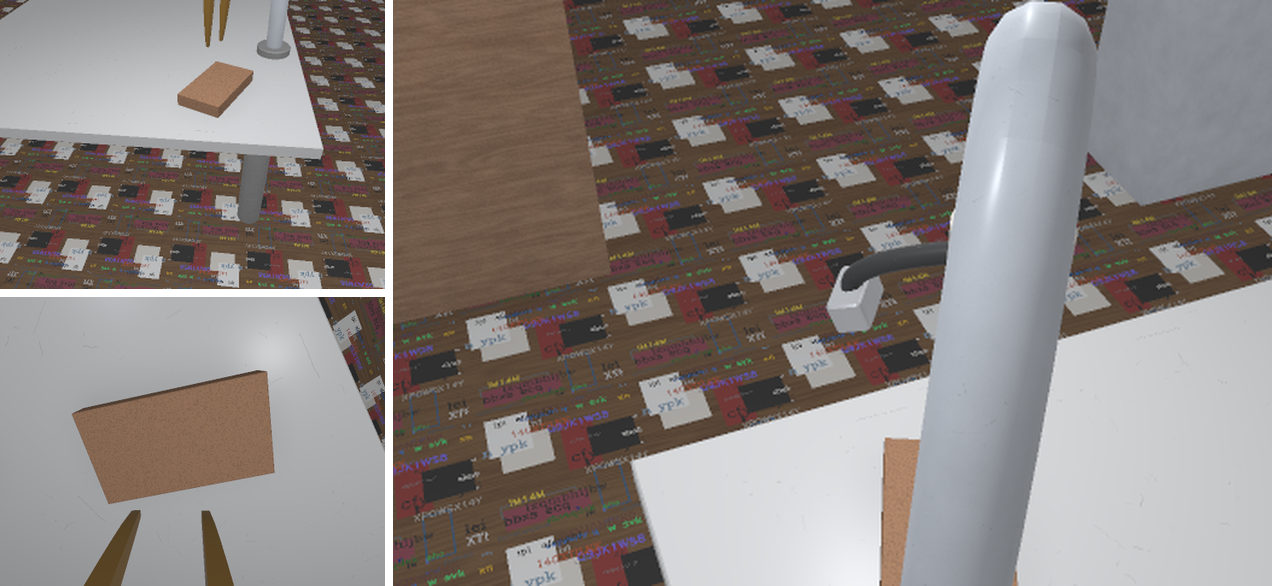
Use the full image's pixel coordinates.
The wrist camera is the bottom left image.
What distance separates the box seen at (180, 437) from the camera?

21.4 cm

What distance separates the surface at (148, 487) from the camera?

23.1 cm

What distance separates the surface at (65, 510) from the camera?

27.1 cm

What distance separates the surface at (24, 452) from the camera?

24.5 cm

